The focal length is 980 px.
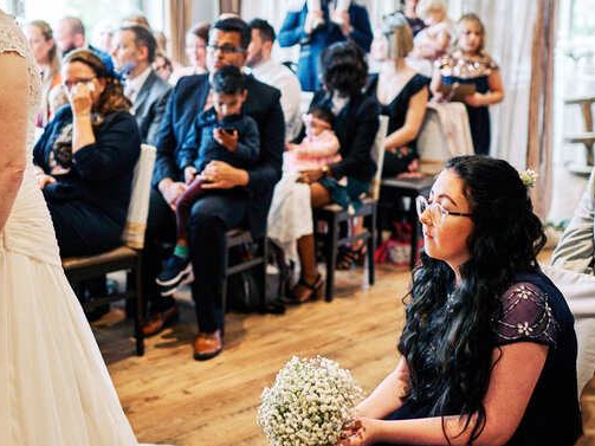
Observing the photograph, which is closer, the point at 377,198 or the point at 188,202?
the point at 188,202

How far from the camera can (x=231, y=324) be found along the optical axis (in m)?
4.79

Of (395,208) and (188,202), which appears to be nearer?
(188,202)

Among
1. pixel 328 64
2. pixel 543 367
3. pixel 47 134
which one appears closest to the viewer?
pixel 543 367

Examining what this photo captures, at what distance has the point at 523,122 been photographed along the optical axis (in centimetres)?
694

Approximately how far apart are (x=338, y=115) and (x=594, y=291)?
299cm

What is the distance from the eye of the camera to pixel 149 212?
15.5ft

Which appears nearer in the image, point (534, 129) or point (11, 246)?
point (11, 246)

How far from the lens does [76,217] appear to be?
391 centimetres

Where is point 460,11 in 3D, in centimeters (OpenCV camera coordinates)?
(123, -161, 751)

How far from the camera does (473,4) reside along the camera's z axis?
7314 mm

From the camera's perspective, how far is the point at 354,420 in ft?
6.60

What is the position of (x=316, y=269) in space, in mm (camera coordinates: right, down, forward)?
(99, 247, 5266)

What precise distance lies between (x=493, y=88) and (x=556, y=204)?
201cm

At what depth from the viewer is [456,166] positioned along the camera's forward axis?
2.08 meters

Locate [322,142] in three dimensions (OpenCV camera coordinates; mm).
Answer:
(129, -425, 5176)

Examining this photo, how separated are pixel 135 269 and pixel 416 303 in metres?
2.21

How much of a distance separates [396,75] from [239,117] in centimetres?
181

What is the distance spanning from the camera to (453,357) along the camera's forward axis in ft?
6.63

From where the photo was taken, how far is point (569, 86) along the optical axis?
32.3ft

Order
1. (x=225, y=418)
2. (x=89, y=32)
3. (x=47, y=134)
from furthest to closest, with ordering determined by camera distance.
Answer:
(x=89, y=32), (x=47, y=134), (x=225, y=418)

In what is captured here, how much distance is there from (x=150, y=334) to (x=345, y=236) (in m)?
1.62

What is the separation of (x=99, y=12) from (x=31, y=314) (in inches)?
278
